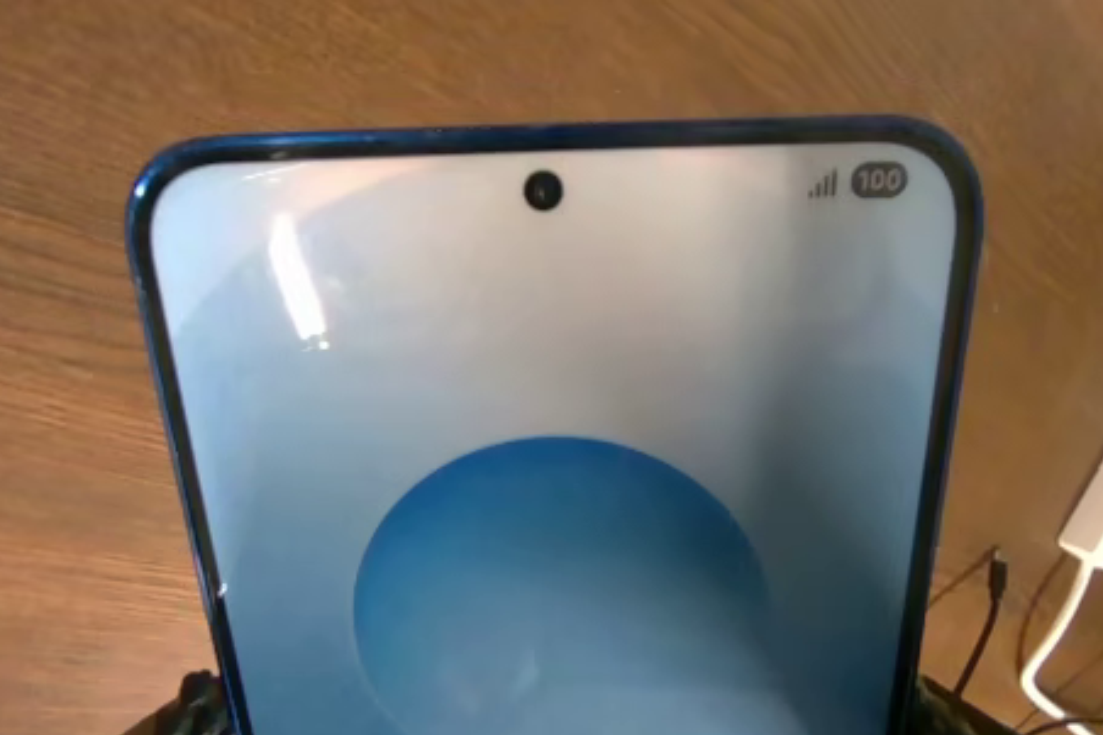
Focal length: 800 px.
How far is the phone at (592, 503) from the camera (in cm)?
8.0
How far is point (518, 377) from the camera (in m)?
0.075
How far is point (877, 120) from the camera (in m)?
0.067
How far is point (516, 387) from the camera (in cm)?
7.5
